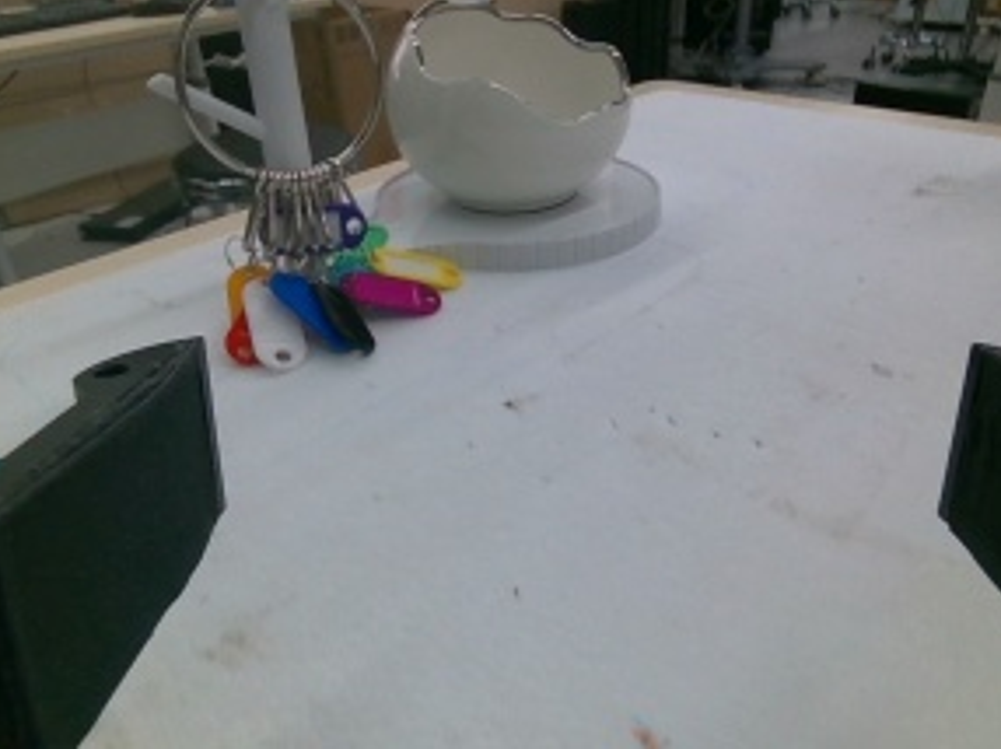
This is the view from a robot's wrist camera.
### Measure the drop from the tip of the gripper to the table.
Roughly 0.10 m.

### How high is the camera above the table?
Roughly 0.16 m.

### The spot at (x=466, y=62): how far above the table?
Roughly 0.09 m.

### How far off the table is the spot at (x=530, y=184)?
Roughly 0.04 m.

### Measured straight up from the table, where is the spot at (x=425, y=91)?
Roughly 0.09 m.

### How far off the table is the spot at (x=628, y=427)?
Roughly 0.00 m.

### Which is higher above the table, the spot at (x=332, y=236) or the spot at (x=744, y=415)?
The spot at (x=332, y=236).

